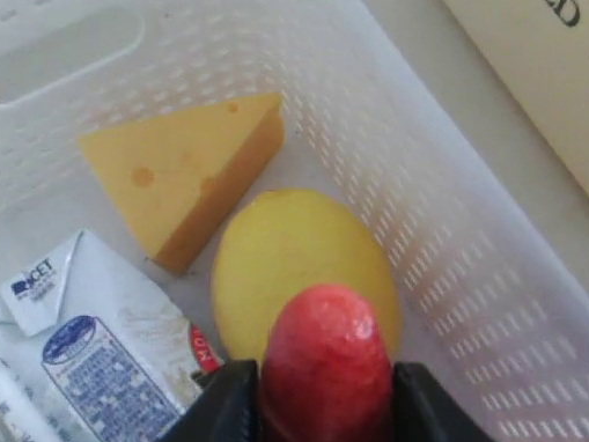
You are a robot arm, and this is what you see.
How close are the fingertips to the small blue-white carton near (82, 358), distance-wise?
0.070 m
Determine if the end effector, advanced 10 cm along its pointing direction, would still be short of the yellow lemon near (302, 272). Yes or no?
no
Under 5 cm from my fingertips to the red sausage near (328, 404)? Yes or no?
yes
